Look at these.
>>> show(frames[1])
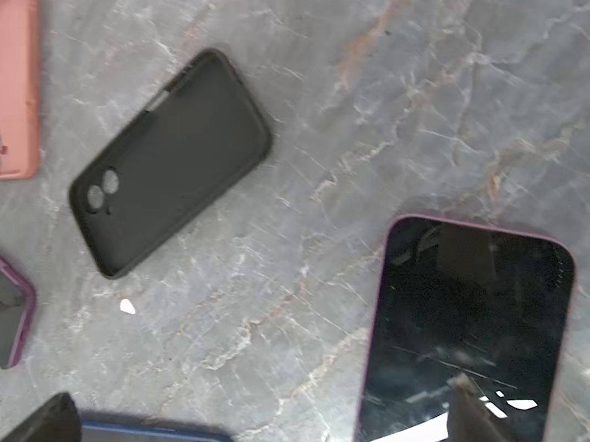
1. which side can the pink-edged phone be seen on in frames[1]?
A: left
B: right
B
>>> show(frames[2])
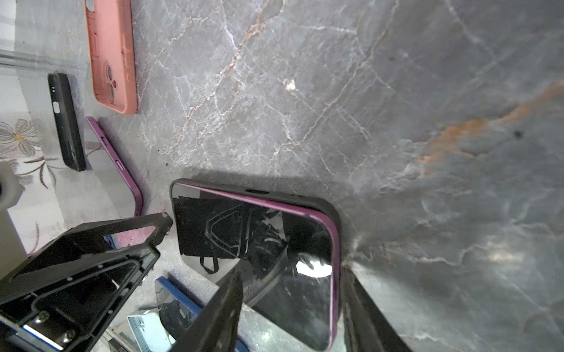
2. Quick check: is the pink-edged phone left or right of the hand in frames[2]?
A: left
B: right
A
